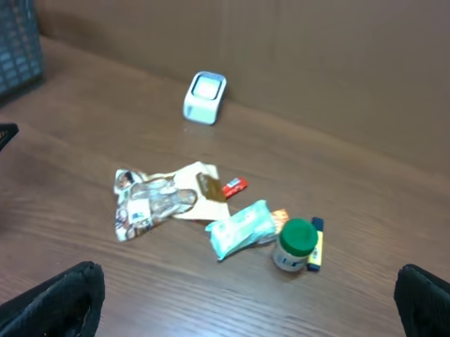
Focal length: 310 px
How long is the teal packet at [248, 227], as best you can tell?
127 mm
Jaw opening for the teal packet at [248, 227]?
63 mm
